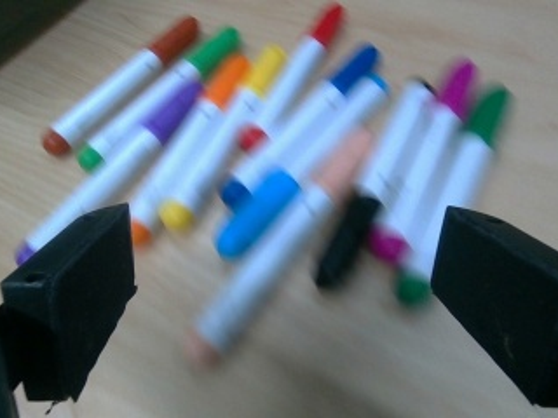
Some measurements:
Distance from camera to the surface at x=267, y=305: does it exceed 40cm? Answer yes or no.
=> No.
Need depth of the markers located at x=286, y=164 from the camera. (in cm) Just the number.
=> 18.2
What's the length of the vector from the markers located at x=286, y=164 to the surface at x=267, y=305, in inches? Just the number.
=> 2.6
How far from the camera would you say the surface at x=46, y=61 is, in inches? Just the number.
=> 10.1
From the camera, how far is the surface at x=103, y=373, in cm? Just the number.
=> 14.3
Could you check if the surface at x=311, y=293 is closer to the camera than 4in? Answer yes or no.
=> No.
